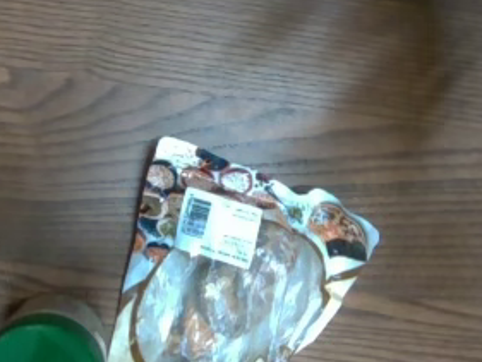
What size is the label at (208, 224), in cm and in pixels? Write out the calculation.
Actual size ≈ 4.8 cm
Edge pixels: (180, 216), (255, 239)
Size in the image = √((255 − 180)² + (239 − 216)²) = 78 px
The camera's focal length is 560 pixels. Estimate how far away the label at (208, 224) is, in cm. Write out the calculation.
Distance from the camera = focal length × actual size / size in the image = 560 × 4.8 / 78 = 34.5 cm
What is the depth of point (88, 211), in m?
0.362
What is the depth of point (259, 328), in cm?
35.2
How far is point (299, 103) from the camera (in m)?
0.374
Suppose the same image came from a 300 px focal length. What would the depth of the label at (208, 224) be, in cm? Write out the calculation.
Distance from the camera = focal length × actual size / size in the image = 300 × 4.8 / 78 = 18.5 cm
